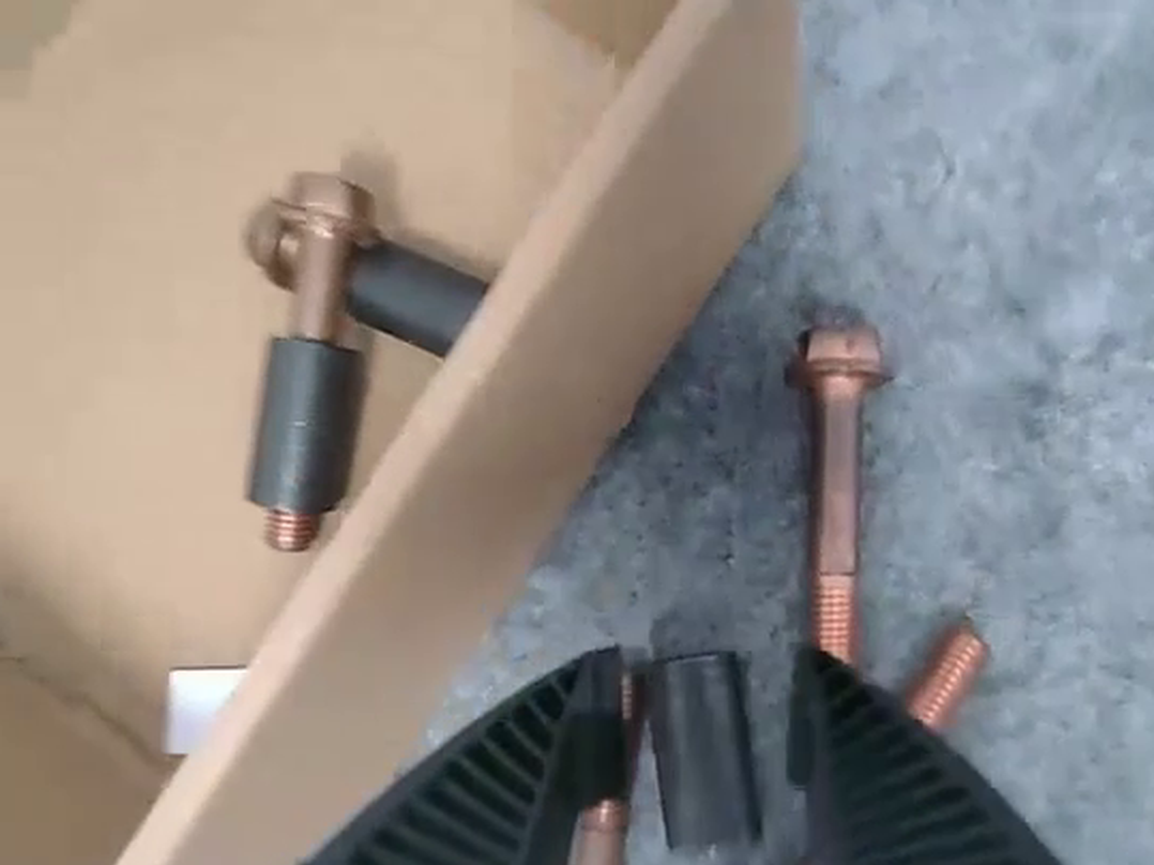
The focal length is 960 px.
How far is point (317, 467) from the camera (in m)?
0.198
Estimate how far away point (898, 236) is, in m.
0.193
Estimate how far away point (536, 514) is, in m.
0.182
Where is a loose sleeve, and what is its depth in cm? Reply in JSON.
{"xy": [701, 750], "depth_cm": 17.5}
